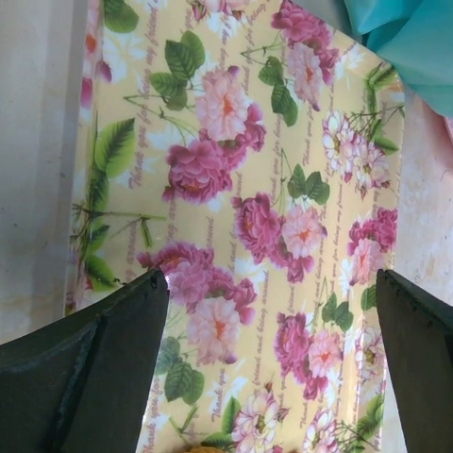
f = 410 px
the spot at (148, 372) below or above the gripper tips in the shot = Below.
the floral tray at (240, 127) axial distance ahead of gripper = 9 cm.
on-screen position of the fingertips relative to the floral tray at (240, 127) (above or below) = Below.
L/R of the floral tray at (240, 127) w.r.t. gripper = Left.
